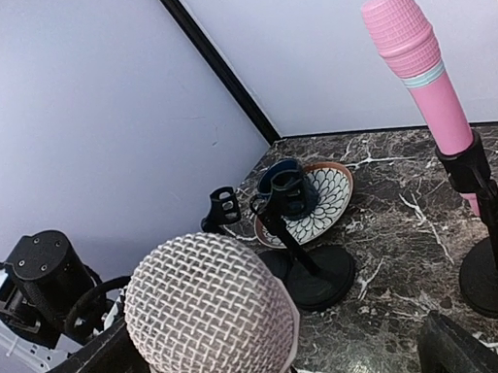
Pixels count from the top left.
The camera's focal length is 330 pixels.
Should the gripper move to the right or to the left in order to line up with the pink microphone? right
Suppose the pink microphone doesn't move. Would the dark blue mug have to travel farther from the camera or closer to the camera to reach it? closer
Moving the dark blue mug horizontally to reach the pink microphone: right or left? right
